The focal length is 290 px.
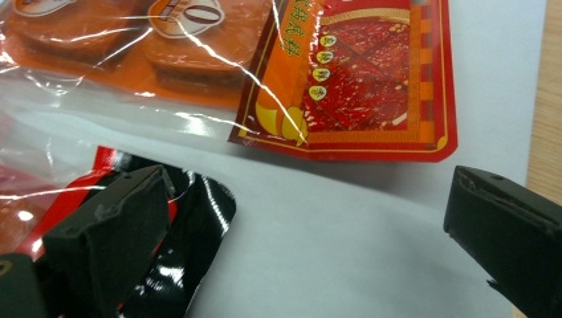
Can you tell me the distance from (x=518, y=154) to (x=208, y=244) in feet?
0.447

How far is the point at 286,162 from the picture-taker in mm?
129

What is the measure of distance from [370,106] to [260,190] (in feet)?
0.192

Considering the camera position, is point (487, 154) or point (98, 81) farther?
point (98, 81)

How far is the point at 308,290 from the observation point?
0.106 metres

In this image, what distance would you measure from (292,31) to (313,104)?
1.72 inches

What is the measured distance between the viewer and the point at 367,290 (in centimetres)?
10.4

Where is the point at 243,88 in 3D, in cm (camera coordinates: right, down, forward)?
(-1.7, -3.3, 13.4)

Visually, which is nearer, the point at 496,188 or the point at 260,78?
the point at 496,188

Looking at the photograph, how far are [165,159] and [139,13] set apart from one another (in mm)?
78

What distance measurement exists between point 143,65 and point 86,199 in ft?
0.238

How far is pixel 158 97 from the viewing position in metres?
0.147

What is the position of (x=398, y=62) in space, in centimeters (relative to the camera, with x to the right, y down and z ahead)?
(5.3, -4.3, 12.9)

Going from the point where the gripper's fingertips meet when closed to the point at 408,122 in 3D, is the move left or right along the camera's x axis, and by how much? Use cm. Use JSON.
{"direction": "right", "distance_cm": 4.1}

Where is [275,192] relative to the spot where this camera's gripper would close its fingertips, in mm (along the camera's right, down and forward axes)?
(-11, 8, 11)

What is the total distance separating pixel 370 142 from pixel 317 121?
2.6cm

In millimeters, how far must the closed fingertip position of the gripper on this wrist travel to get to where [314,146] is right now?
16

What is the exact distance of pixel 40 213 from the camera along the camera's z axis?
0.107 meters

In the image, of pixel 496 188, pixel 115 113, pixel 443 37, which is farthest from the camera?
pixel 115 113

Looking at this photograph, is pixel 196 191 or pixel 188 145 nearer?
pixel 196 191

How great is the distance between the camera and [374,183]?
0.400 feet

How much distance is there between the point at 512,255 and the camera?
6.6 cm

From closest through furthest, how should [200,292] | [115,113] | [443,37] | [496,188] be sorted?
[496,188] → [200,292] → [443,37] → [115,113]

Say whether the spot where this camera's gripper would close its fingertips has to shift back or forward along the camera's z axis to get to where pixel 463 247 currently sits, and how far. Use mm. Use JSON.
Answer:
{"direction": "back", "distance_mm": 32}

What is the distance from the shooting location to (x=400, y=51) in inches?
5.20

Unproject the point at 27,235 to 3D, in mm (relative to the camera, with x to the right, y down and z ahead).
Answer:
(-91, 28, 103)

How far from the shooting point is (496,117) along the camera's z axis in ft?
0.437
